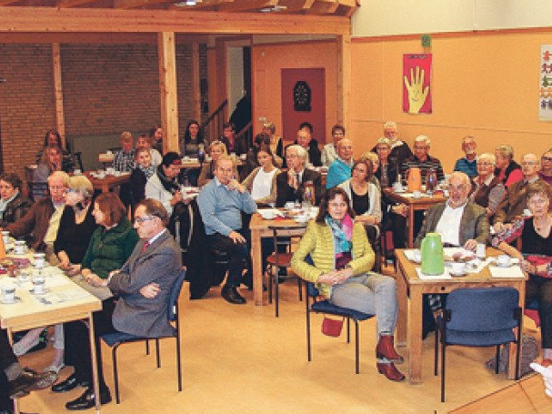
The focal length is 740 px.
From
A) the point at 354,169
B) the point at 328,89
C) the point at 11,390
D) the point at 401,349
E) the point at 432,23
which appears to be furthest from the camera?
the point at 328,89

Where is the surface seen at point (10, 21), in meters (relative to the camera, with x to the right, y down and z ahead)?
(-3.22, -2.26, 9.24)

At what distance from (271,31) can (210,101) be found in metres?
5.56

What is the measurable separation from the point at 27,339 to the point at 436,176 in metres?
5.21

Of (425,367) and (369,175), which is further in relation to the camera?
(369,175)

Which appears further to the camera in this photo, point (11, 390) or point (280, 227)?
point (280, 227)

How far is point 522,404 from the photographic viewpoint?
10.4ft

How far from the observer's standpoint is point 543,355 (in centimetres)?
552

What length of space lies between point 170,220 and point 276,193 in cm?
120

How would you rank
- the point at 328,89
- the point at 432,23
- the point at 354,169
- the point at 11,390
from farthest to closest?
the point at 328,89, the point at 432,23, the point at 354,169, the point at 11,390

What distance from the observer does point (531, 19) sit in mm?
9643

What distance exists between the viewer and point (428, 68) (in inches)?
446

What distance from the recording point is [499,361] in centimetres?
561

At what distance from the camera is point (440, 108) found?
1119 cm

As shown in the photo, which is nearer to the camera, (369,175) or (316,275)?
(316,275)

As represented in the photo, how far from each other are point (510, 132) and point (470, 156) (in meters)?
1.19

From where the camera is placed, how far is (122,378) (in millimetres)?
5829

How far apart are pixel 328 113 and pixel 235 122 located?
305 centimetres

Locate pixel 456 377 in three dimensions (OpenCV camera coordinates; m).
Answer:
(1.36, 1.28, 5.55)

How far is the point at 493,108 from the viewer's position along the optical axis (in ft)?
33.8

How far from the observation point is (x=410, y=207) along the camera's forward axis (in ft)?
26.9

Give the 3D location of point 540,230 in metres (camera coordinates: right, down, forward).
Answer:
(2.11, 0.19, 5.84)

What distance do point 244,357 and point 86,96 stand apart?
35.1ft
